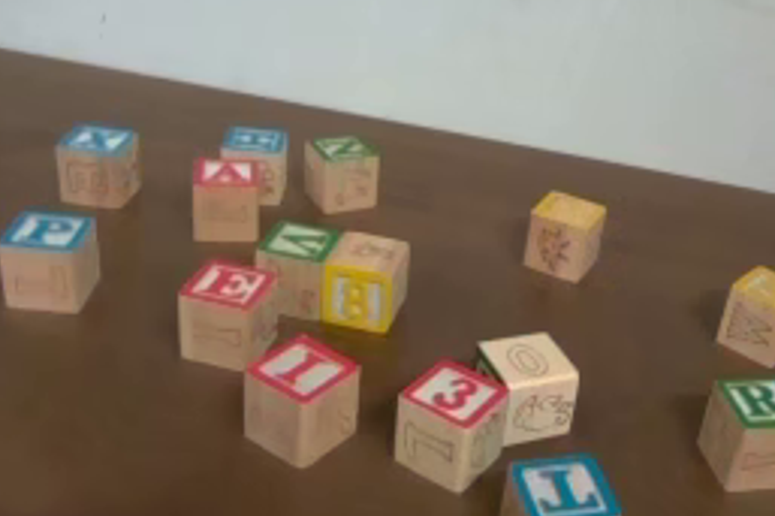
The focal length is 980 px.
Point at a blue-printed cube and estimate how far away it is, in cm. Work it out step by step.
Position in the image: (52, 248)
Opposite edges: (48, 212), (48, 309)
Span in the image = 309 - 212 = 97 px
Physical span ≈ 4.1 cm
Depth = focal length × physical span / span in the image = 980 × 4.1 / 97 = 41.4 cm
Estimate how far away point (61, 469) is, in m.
0.335
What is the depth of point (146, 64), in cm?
64.9
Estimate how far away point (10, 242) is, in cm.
39.7
